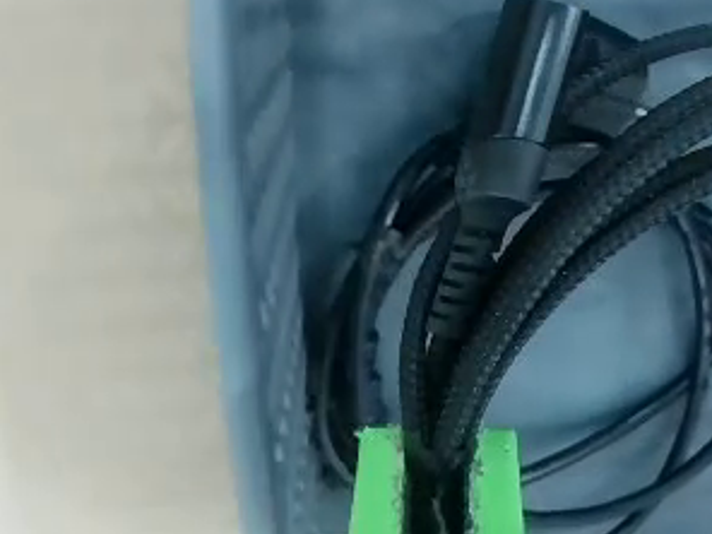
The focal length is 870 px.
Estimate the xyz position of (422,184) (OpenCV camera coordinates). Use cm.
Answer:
(2.0, -2.5, 26.3)

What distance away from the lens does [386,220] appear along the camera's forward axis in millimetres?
266

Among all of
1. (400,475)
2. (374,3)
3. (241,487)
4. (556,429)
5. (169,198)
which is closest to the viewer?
(400,475)

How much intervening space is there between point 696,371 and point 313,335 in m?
0.138

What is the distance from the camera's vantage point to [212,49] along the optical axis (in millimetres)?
146

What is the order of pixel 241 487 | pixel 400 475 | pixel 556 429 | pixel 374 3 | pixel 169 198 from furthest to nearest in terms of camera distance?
pixel 556 429 > pixel 169 198 > pixel 374 3 > pixel 241 487 > pixel 400 475

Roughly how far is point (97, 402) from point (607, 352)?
0.612 ft

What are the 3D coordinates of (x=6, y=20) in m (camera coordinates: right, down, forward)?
(-0.116, -0.078, 0.263)

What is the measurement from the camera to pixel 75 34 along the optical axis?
26.6cm

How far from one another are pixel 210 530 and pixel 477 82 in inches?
7.75

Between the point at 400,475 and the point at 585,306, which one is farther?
the point at 585,306

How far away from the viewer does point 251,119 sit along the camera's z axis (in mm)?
176

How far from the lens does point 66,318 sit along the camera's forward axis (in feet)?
0.980

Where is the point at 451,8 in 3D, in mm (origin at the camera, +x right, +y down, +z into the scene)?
(28, -80, 262)

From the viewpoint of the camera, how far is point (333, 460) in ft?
0.943

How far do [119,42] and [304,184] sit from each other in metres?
0.076

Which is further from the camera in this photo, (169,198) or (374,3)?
(169,198)

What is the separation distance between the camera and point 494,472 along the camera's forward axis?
128 mm

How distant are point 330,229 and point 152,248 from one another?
6.1 centimetres

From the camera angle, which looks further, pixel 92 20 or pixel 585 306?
pixel 585 306

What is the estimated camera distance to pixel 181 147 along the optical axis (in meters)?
0.280

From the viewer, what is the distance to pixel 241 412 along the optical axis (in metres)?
0.171

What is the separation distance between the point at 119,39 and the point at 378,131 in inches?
3.50
